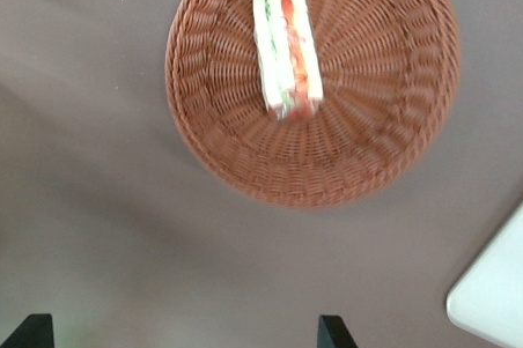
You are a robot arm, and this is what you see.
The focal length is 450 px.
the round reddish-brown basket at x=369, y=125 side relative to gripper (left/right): Right
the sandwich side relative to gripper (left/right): Right
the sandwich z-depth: 16.2in
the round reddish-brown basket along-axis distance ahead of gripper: 14.1in
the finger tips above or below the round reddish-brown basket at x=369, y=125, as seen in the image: Below
